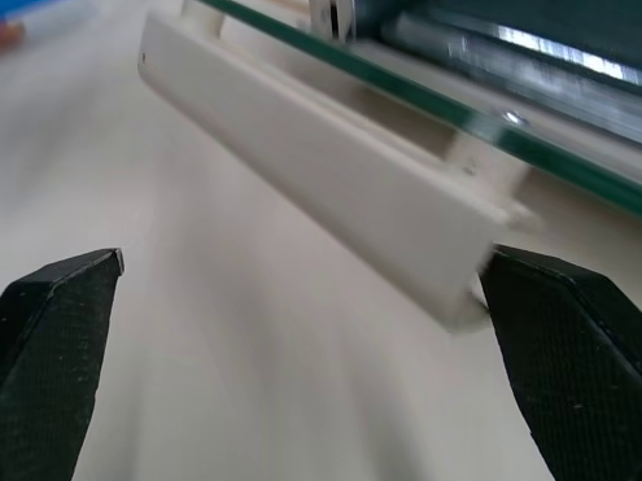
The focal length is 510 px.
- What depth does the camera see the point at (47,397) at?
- 0.067m
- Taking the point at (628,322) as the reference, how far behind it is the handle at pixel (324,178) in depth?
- 0.042m
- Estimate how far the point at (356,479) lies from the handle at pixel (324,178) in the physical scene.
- 0.090m
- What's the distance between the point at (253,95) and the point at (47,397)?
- 0.085m
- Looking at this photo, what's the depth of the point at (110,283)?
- 0.093m
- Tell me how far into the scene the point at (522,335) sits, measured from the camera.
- 0.087m
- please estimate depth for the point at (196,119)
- 0.139m
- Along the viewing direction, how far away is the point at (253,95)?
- 0.126m
